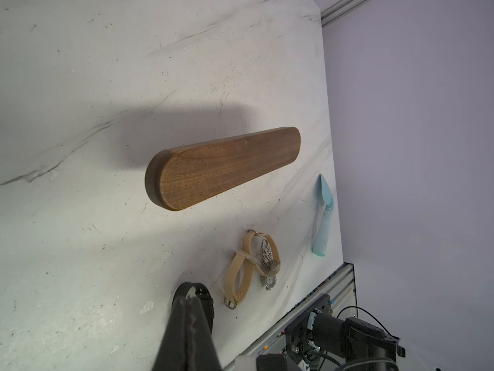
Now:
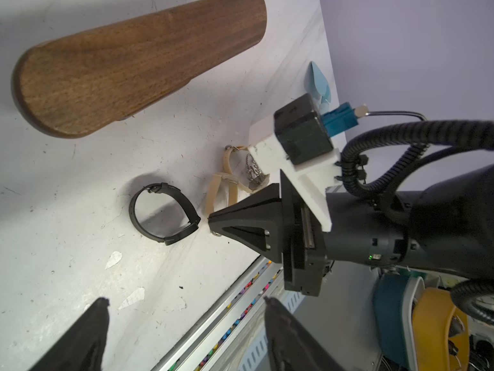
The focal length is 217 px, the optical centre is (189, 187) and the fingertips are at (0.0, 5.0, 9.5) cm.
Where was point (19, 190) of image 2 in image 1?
[100, 230]
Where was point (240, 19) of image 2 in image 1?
[284, 147]
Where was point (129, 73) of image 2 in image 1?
[215, 175]
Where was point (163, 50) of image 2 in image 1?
[237, 162]
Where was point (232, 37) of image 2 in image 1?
[277, 158]
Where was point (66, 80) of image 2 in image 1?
[183, 174]
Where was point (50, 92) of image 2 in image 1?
[173, 181]
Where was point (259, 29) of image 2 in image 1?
[293, 155]
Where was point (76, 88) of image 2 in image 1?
[186, 180]
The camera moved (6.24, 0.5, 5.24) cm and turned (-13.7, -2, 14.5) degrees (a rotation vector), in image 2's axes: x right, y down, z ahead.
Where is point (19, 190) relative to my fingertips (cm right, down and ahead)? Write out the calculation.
Same point in image 1: (100, 230)
Lens distortion: small
Corrected for the turn = (100, 230) rotated by (13.7, 2, -14.5) degrees = (118, 197)
Shift in x = 118 - 19 = 99 px
Pixels from centre = 118 - 189 = -71 px
Depth = (focal length · move right - pixels from centre · move ahead) / shift = (217 · 6.24 - (-71) · 5.24) / 99 = (1354.08 - (-372.04)) / 99 = 1726.12 / 99 = 17.4 cm
Right of the camera = (x - centre x) · depth / focal length = (19 - 189) · 17.4 / 217 = -13.6 cm
Down from the camera = (y - centre y) · depth / focal length = (190 - 187) · 17.4 / 217 = 0.2 cm
From the fingertips = (right, down, depth) - fingertips = (-13.6, 0.2, 17.4) - (0.0, 5.0, 9.5) = (-13.6, -4.8, 7.9) cm
If I closed now, would that point be between the fingertips? no
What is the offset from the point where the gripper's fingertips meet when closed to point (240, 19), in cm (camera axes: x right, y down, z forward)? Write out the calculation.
Same point in image 1: (284, 147)
Lens distortion: small, but non-square pixels can throw off triangulation
Depth by eye ≈ 21.1 cm
Right of the camera ≈ 5.0 cm
Down from the camera ≈ -15.3 cm
From the fingertips = (right, down, depth) - fingertips = (5.0, -15.3, 21.1) - (0.0, 5.0, 9.5) = (5.0, -20.3, 11.6) cm
If I closed now, would that point be between the fingertips? no
